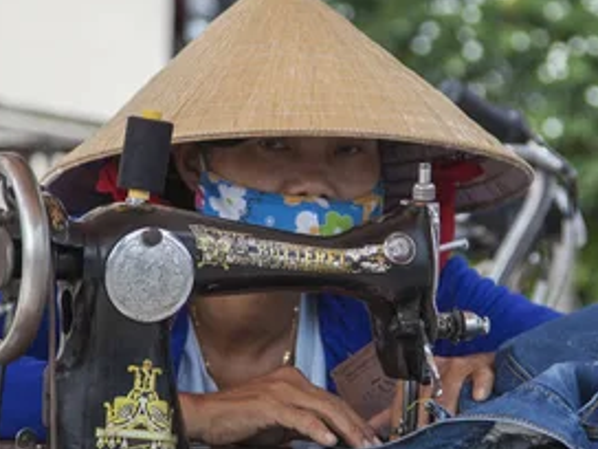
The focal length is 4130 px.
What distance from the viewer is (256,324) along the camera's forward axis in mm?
5460

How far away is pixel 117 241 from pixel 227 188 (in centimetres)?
69

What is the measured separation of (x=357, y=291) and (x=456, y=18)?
11.4 meters

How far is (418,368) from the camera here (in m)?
5.05

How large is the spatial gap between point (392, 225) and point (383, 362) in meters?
0.18

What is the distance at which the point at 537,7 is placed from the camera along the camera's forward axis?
16.6 m

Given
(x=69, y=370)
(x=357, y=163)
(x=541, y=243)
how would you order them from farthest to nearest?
(x=541, y=243), (x=357, y=163), (x=69, y=370)

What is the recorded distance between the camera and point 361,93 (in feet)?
16.9

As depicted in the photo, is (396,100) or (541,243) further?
(541,243)

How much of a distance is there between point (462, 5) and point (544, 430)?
12.3 meters

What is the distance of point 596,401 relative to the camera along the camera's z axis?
4.71 m

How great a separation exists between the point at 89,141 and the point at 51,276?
90 centimetres

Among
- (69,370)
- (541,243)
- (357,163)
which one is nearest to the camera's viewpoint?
(69,370)

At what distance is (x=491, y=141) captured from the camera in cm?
540

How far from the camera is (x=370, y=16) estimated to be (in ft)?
55.4

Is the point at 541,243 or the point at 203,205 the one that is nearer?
the point at 203,205

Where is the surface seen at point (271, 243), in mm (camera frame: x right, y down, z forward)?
(-32, 22, 4868)

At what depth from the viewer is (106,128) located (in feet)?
17.2

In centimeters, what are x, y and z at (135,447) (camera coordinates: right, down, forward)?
(-18, 25, 458)

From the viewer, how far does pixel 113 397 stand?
15.1 ft

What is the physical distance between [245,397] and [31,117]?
19.5ft

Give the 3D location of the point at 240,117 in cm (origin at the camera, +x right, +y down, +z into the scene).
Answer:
(-7, -13, 501)
